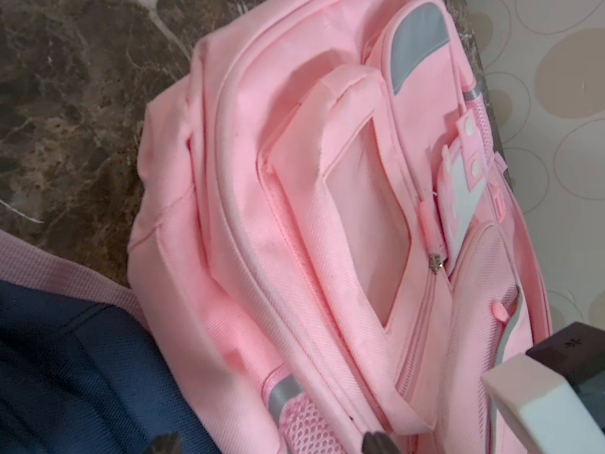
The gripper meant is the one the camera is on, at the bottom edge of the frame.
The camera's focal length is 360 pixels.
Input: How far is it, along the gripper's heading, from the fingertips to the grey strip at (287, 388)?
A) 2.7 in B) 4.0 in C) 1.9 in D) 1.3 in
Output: D
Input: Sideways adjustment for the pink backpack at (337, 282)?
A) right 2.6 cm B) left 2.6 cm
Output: A
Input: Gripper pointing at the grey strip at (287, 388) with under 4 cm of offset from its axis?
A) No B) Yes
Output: B
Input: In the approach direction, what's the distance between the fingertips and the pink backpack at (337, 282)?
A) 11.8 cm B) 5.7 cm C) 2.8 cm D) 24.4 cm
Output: B
